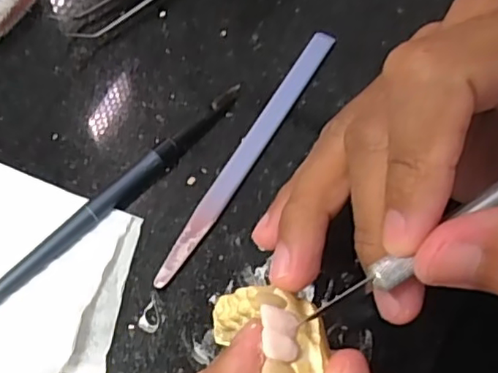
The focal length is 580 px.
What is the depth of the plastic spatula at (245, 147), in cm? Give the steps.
Opposite edges: (327, 33), (156, 288)
Physical span ~ 12.8 cm
Span in pixels = sqrt((327 - 156)**2 + (288 - 33)**2) = 307 px
Depth = focal length * physical span / span in pixels = 580 * 12.8 / 307 = 24.2 cm
